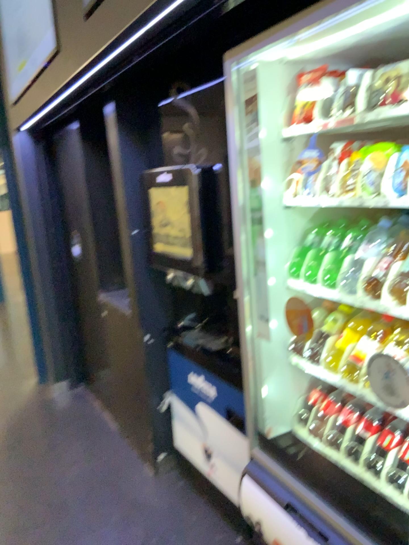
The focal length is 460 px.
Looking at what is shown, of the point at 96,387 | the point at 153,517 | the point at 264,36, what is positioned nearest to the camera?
the point at 264,36

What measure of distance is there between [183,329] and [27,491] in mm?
1160

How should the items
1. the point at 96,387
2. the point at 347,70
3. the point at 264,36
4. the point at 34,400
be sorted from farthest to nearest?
the point at 34,400, the point at 96,387, the point at 347,70, the point at 264,36

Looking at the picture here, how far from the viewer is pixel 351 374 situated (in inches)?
51.9

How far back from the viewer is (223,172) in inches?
56.0

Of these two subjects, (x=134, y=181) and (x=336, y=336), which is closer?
(x=336, y=336)

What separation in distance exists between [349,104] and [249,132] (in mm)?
350

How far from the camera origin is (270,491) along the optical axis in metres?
1.42

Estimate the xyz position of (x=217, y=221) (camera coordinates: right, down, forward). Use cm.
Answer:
(5, -16, 162)

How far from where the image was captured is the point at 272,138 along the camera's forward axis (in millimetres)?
1452

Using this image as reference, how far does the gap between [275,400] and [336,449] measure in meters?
0.26

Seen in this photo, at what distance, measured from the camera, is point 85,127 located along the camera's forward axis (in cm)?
254

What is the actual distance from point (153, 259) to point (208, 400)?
61 centimetres

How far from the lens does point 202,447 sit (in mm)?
1952

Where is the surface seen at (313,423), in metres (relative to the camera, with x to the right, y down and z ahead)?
(0.37, 0.53, 1.55)

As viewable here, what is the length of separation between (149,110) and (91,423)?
6.54 ft

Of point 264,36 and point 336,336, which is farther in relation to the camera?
point 336,336

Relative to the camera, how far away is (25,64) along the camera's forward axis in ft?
7.13

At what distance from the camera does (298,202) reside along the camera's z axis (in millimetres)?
1406

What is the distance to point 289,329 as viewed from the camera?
4.36 feet

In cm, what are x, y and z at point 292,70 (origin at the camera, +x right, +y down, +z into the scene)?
(26, -58, 136)

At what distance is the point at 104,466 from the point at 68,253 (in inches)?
51.0

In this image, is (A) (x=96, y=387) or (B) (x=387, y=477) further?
(A) (x=96, y=387)
